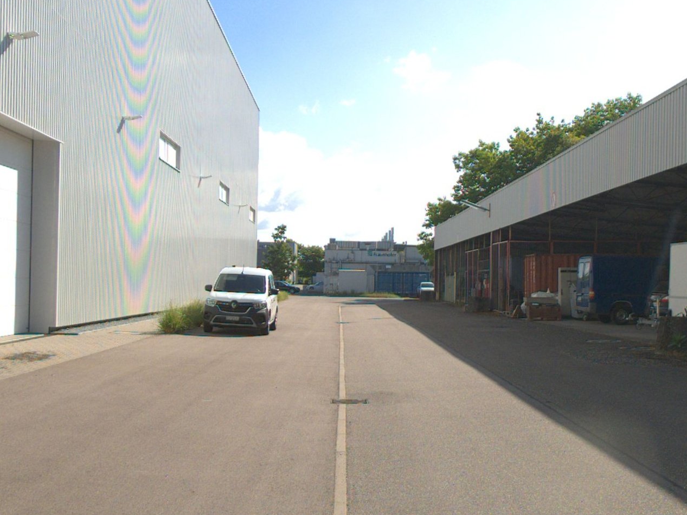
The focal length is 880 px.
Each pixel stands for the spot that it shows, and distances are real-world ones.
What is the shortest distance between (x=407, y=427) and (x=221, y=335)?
576 inches

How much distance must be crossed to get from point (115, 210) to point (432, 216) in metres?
55.2

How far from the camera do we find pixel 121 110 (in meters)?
26.8

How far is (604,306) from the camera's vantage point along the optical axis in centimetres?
2996

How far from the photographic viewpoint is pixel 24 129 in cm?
2039

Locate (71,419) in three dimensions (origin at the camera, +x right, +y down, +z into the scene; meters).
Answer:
(-2.90, 1.64, 9.31)

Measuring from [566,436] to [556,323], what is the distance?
22.4 m

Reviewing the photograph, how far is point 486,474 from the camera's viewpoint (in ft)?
23.3

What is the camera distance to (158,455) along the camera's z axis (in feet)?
25.2

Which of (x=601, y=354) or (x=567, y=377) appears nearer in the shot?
(x=567, y=377)

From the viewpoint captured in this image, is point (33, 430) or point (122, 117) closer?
point (33, 430)

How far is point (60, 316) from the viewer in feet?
69.6

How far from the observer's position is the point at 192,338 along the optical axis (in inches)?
868

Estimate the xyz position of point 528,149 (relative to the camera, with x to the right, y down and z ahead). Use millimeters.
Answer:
(16156, -8937, 76483)

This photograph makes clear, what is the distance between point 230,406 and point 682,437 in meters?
5.31

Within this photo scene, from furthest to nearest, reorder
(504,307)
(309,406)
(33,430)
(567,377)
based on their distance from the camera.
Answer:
(504,307)
(567,377)
(309,406)
(33,430)

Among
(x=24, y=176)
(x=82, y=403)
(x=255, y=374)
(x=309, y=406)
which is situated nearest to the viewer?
(x=82, y=403)

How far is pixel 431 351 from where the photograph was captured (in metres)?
19.3

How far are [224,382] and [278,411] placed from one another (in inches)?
110

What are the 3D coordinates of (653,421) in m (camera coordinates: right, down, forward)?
(3.36, 1.69, 9.41)

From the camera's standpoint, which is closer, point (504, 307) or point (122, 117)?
point (122, 117)

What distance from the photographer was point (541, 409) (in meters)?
10.4

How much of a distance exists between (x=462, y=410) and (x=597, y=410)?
1583 millimetres
